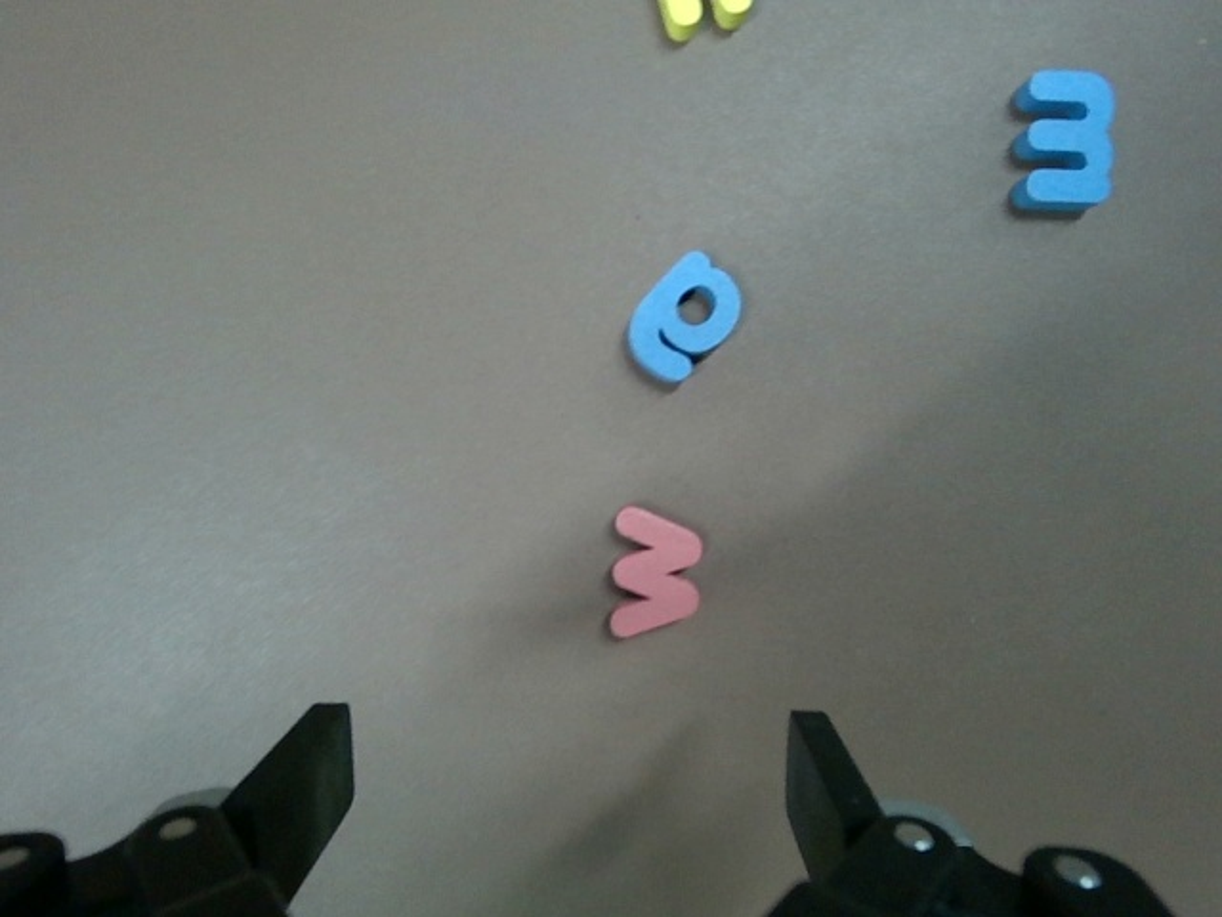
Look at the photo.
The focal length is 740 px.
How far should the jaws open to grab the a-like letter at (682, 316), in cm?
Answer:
The a-like letter at (682, 316): about 2.4 centimetres.
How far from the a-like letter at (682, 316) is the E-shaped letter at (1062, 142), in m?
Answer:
The distance is about 0.116 metres.
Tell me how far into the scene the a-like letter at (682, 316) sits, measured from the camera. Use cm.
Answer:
That's 20.8 centimetres.
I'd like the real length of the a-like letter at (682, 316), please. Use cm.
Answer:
Roughly 3.5 centimetres at its longest.
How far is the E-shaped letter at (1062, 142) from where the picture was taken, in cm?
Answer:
Around 20.4 centimetres.
